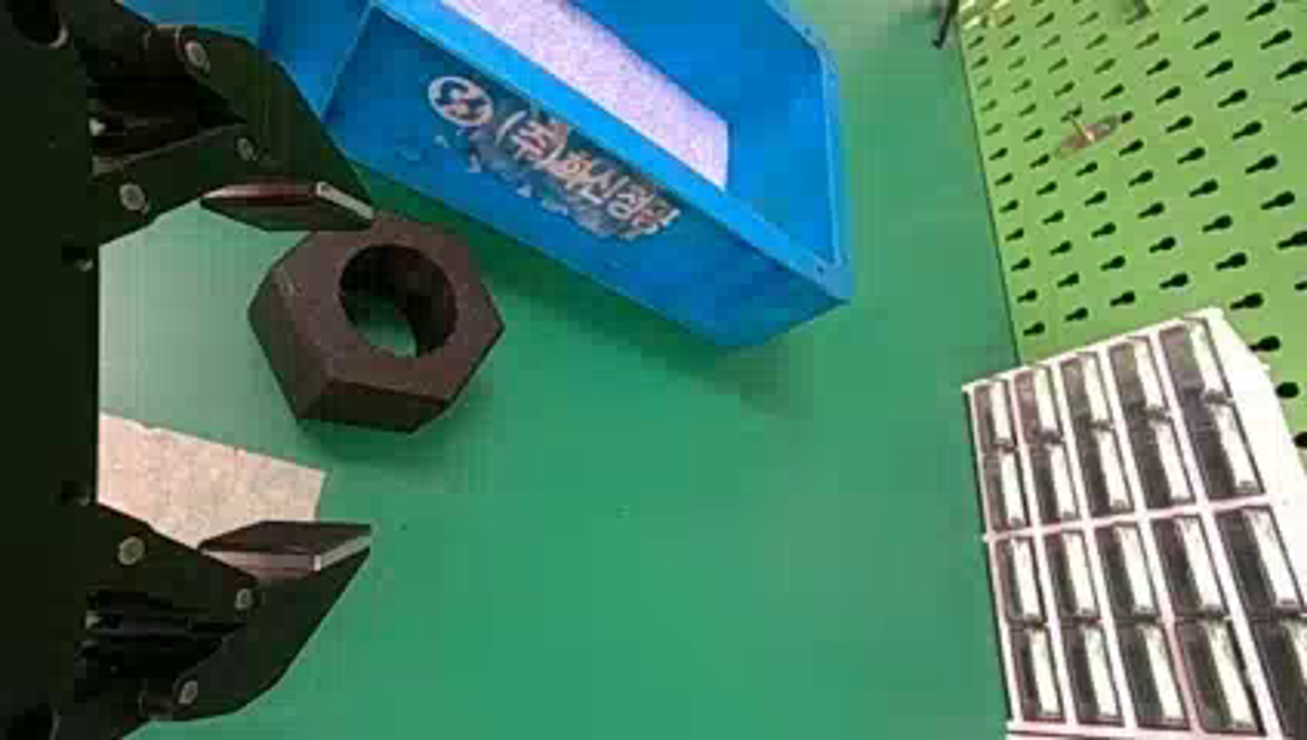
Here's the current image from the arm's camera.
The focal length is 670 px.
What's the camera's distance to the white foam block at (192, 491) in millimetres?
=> ~253 millimetres
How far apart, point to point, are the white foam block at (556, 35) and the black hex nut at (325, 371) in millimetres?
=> ~314 millimetres
